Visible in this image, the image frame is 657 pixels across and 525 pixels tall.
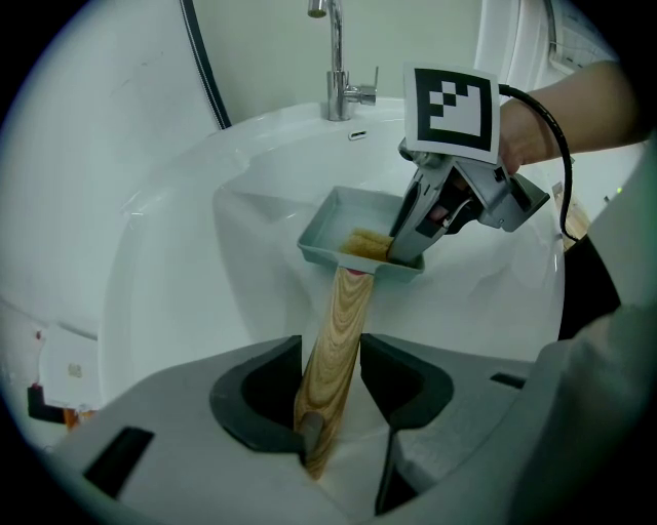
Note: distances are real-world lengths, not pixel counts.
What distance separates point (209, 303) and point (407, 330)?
0.283 m

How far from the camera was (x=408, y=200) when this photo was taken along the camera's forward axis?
0.568 ft

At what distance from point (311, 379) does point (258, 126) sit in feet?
1.283

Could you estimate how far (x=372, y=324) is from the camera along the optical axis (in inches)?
7.86

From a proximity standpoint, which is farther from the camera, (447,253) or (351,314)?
(447,253)

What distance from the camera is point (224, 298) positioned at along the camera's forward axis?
196 millimetres

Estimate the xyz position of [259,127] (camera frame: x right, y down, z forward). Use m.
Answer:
(-0.136, -0.263, 0.231)

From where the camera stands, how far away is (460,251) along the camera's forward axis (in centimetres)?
24.8

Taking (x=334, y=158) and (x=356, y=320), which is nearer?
(x=356, y=320)

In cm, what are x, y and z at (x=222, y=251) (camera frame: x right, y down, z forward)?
(-15.1, -1.5, 19.4)

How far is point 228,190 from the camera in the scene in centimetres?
20.7

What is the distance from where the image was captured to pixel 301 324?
0.200 m

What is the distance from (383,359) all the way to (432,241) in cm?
12.0

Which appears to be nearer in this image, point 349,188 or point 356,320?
point 356,320

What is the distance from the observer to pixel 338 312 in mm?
114

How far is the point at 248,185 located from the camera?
0.225 meters

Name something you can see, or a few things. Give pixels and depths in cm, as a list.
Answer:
- wooden handle (344, 318): 11.2 cm

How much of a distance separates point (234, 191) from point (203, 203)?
5.5 centimetres
